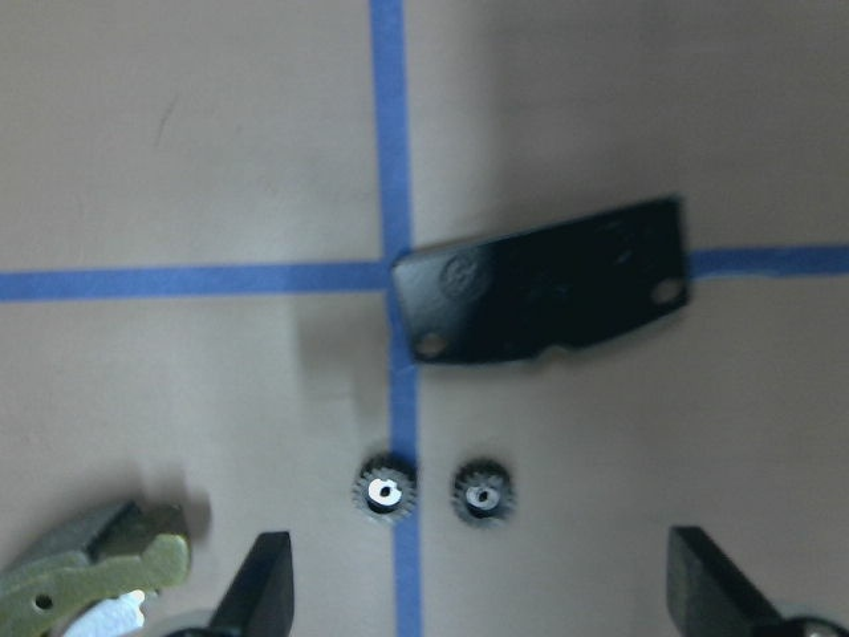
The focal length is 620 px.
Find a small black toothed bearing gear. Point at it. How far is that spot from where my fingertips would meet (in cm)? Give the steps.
Where the fingertips would meet: at (475, 541), depth ≈ 16.0 cm
Small black toothed bearing gear: at (484, 500), depth ≈ 20.9 cm
Ahead = object depth − fingertip depth = 20.9 − 16.0 = 4.9 cm
Right of the fingertips ≈ 0.7 cm
Down from the fingertips ≈ 0.4 cm
Distance = √(ahead² + right² + down²) = √(4.9² + 0.7² + 0.4²) = 5.0 cm
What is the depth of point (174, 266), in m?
0.20
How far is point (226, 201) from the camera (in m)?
0.19
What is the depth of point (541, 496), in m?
0.22
